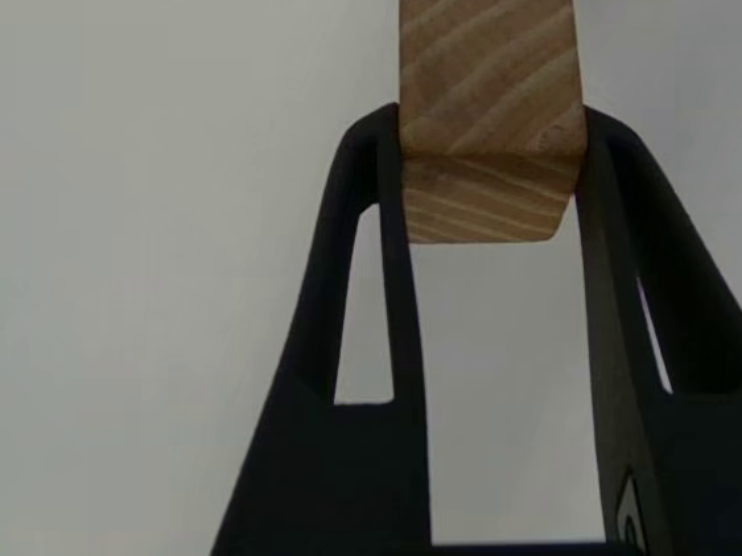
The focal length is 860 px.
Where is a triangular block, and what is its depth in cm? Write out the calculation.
Pixel: (485, 89)
Edge pixels: (399, 94), (581, 94)
Apparent size = 581 − 399 = 182 px
Physical size ≈ 2.6 cm
Distance = focal length × physical size / apparent size = 860 × 2.6 / 182 = 12.3 cm
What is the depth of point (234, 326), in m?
0.352
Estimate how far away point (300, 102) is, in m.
0.312
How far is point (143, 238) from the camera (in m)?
0.334
